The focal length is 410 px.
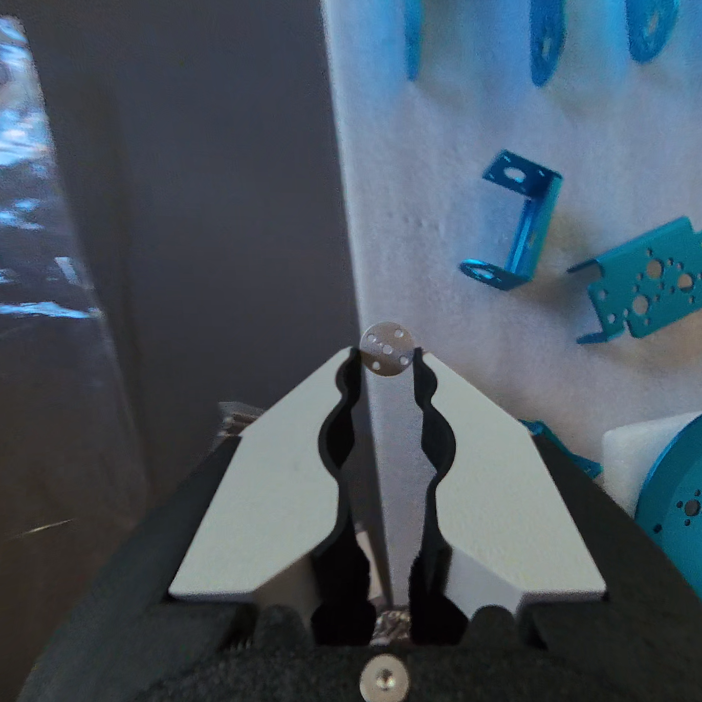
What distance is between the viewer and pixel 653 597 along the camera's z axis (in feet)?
0.176

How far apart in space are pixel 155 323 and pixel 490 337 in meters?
0.141

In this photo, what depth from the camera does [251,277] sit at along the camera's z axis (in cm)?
18.0

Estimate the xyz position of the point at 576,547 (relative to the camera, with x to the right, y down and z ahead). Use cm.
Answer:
(3.8, 3.3, 6.3)

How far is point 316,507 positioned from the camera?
7.5 cm

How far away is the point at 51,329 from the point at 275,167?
0.355 feet

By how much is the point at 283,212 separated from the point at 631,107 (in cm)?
16.2

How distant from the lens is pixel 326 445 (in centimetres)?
9.3

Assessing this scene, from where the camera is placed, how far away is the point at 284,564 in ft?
0.213

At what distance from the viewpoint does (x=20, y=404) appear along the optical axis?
0.174 meters

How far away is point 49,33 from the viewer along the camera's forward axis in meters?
0.179

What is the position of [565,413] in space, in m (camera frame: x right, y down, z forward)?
(0.100, 0.029, 0.181)

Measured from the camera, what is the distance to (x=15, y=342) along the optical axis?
17.4 cm

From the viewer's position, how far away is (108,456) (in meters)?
0.174

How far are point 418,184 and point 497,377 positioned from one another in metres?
0.090

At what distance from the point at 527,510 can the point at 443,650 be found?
0.032 m

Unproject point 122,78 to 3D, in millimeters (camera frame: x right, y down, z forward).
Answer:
(-85, -102, 180)
